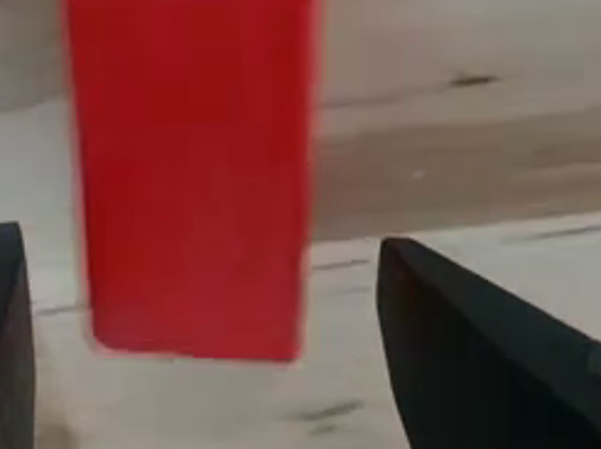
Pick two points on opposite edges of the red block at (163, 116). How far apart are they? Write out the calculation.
Actual span ~ 2.9 cm
Endpoints: (74, 114), (312, 120)
Apparent span = sqrt((312 - 74)**2 + (120 - 114)**2) = 238 px
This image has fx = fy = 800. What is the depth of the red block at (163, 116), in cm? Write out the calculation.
Depth = focal length * actual span / apparent span = 800 * 2.9 / 238 = 9.7 cm
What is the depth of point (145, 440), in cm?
15.9
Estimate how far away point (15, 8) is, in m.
0.12
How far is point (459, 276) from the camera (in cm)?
9.0
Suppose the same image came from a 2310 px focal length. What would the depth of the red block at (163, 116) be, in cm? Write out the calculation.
Depth = focal length * actual span / apparent span = 2310 * 2.9 / 238 = 28.1 cm
